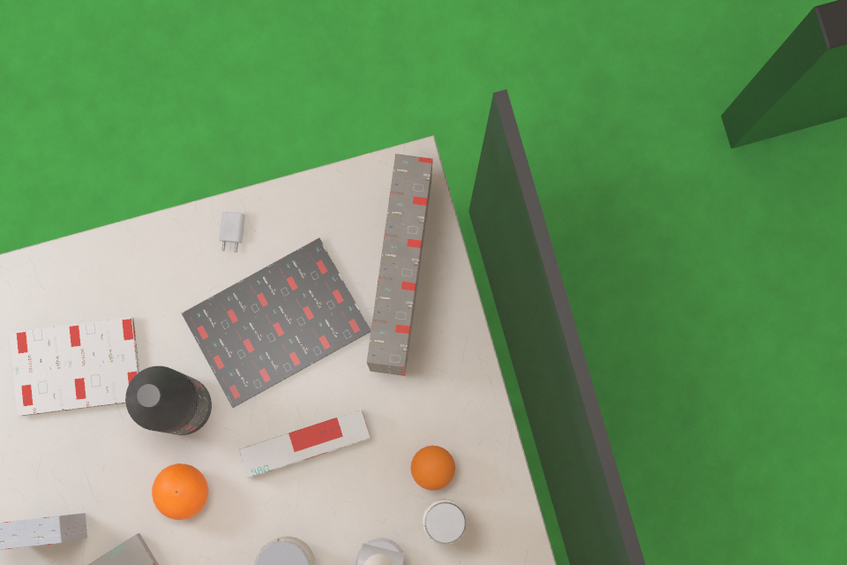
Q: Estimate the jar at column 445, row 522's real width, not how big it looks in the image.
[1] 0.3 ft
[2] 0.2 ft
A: 2
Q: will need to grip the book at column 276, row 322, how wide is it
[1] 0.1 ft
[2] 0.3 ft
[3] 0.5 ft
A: 3
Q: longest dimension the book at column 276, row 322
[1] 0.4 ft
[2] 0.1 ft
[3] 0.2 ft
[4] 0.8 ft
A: 4
